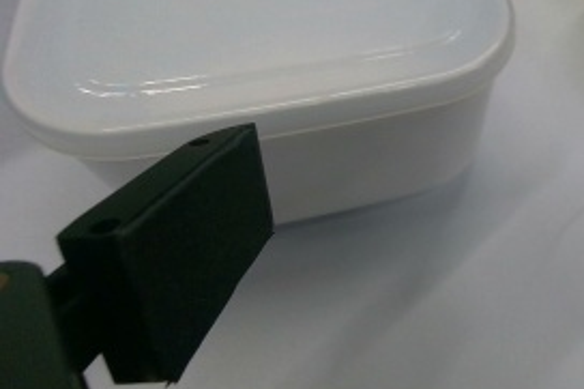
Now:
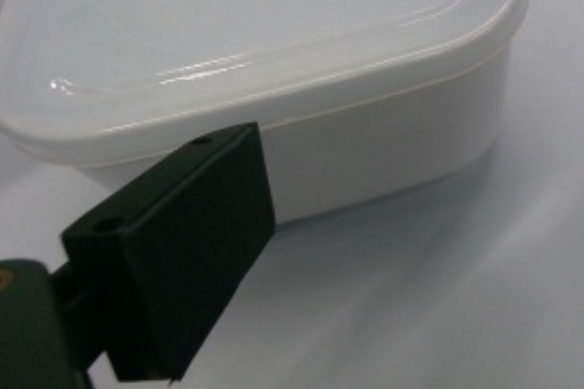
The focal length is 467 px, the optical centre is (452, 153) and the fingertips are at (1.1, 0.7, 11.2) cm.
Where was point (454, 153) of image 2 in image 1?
[437, 170]
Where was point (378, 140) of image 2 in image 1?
[369, 155]
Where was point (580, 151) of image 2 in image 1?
[548, 175]
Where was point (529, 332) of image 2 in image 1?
[500, 338]
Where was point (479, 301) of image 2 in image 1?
[456, 308]
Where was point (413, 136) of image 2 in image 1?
[402, 152]
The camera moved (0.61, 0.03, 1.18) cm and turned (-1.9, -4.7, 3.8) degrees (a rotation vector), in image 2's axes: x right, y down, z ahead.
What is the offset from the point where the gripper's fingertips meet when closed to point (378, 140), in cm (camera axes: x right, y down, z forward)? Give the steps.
Same point in image 1: (369, 155)
Lens distortion: small
Corrected for the turn = (369, 155) rotated by (1.9, 4.7, -3.8) degrees = (408, 144)
Disparity in x = 408 - 378 = 30 px
Pixels from centre = 408 - 452 = -44 px
Depth = (focal length * move right - pixels from centre * move ahead) / disparity = (467 * 0.61 - (-44) * 1.18) / 30 = (284.87 - (-51.92)) / 30 = 336.79 / 30 = 11.2 cm
Right of the camera = (x - centre x) * depth / focal length = (378 - 452) * 11.2 / 467 = -1.8 cm
Down from the camera = (y - centre y) * depth / focal length = (140 - 153) * 11.2 / 467 = -0.3 cm
From the fingertips = (right, down, depth) - fingertips = (-1.8, -0.3, 11.2) - (1.1, 0.7, 11.2) = (-2.9, -1.0, 0.0) cm
Between the fingers? maybe
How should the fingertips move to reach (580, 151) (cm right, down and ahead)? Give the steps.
Same point in image 1: (548, 175)
Lens distortion: small
Corrected for the turn = (548, 175) rotated by (1.9, 4.7, -3.8) degrees = (589, 152)
Disparity in x = 589 - 580 = 9 px, too small to triangulate
Depth ≈ 15.6 cm
Right of the camera = (x - centre x) * depth / focal length = (580 - 452) * 15.6 / 467 = 4.3 cm
Down from the camera = (y - centre y) * depth / focal length = (151 - 153) * 15.6 / 467 = -0.1 cm
From the fingertips = (right, down, depth) - fingertips = (4.3, -0.1, 15.6) - (1.1, 0.7, 11.2) = (3.2, -0.8, 4.4) cm
Between the fingers? no
